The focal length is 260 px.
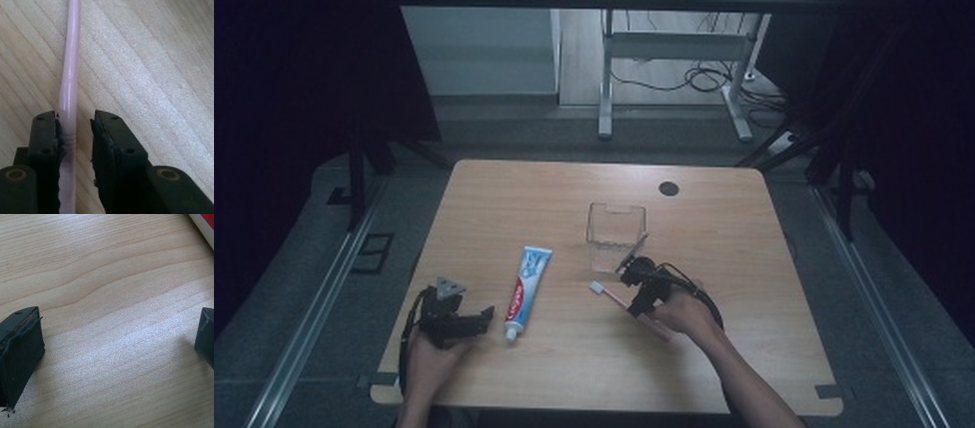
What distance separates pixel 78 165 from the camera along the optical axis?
106 millimetres

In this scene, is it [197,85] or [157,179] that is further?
[197,85]

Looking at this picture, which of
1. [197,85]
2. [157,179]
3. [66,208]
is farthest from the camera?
[197,85]

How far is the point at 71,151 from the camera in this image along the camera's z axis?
99 millimetres

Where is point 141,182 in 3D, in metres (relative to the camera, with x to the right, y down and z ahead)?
(0.009, 0.021, 0.075)

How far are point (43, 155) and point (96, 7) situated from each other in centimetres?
7.7

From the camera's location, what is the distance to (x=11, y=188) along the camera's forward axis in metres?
0.059

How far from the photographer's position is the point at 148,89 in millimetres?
124

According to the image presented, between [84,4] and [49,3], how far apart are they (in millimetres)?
16

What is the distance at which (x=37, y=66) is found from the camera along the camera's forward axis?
0.117m

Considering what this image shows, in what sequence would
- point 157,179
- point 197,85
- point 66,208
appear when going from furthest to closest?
point 197,85, point 66,208, point 157,179

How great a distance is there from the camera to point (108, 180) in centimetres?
7.9

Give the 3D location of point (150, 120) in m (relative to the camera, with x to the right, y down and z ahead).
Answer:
(0.019, 0.006, 0.125)

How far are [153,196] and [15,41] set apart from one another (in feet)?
0.291

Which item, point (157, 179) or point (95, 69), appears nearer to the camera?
point (157, 179)

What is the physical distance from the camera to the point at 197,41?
126mm

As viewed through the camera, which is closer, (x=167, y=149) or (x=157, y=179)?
(x=157, y=179)

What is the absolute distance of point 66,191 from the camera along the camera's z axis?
4.17 inches

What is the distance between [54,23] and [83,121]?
0.155 feet

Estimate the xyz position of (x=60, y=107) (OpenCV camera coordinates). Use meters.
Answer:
(-0.020, 0.000, 0.111)

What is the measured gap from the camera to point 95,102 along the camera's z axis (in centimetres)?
12.1

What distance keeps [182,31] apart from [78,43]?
0.149 feet
